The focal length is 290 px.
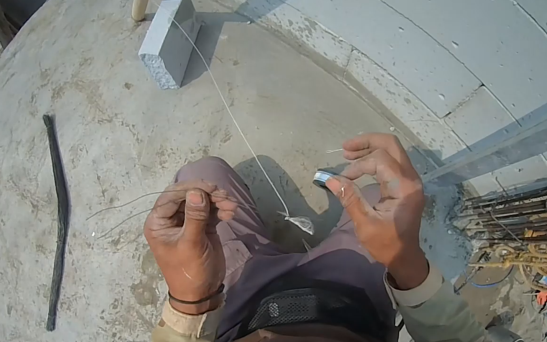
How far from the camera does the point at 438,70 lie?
0.532 metres

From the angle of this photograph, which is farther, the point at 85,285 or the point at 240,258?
the point at 85,285

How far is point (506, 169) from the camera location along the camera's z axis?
0.547 m

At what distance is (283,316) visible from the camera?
38.6 cm

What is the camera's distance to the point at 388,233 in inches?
10.07

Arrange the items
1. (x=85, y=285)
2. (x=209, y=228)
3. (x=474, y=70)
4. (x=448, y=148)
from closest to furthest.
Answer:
1. (x=209, y=228)
2. (x=474, y=70)
3. (x=448, y=148)
4. (x=85, y=285)

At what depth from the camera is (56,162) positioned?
0.889m

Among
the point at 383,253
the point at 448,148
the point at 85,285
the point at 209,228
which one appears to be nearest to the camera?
the point at 383,253

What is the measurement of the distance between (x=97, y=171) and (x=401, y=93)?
3.242ft

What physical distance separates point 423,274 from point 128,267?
33.24 inches

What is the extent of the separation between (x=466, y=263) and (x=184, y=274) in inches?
35.83

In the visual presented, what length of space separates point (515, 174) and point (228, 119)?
2.702 feet

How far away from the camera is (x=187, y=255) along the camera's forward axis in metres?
0.258

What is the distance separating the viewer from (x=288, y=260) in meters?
0.542

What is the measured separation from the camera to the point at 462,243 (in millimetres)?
775

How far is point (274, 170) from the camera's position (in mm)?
850

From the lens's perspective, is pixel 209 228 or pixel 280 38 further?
pixel 280 38

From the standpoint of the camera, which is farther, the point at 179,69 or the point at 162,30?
the point at 179,69

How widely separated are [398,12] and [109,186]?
95.8cm

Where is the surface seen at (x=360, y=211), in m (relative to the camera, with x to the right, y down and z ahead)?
(0.084, 0.038, 0.271)

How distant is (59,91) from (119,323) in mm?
992

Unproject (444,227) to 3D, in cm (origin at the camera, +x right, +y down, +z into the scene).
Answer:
(53.8, 16.3, 79.0)

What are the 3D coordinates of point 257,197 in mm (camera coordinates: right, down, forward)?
(-47, 78, 841)
